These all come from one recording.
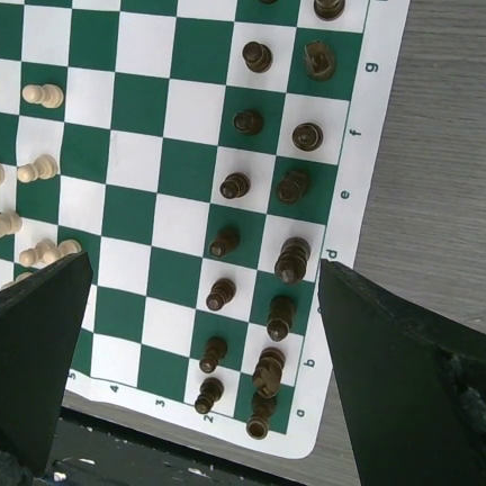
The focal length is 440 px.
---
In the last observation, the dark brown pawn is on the right.
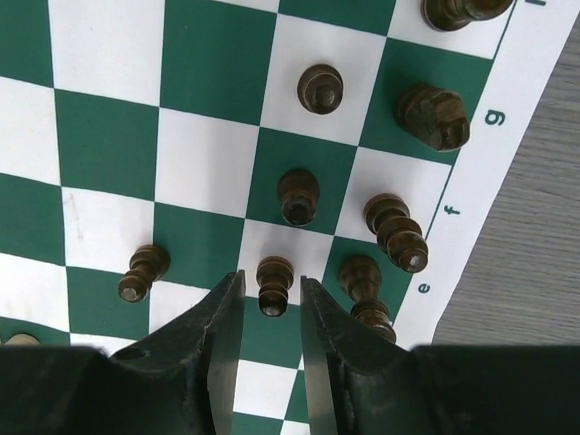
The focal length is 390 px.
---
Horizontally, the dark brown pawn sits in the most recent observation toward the left.
